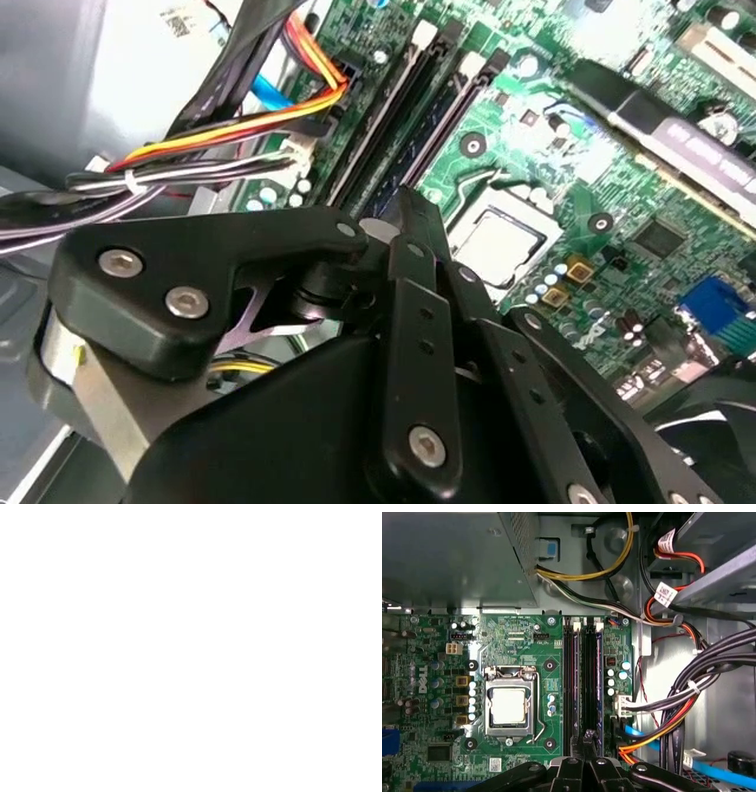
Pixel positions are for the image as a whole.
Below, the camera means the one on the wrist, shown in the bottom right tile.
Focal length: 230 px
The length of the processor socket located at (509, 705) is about 0.07 metres.
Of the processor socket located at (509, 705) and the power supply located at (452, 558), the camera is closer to the power supply.
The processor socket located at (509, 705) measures 0.05 metres across.
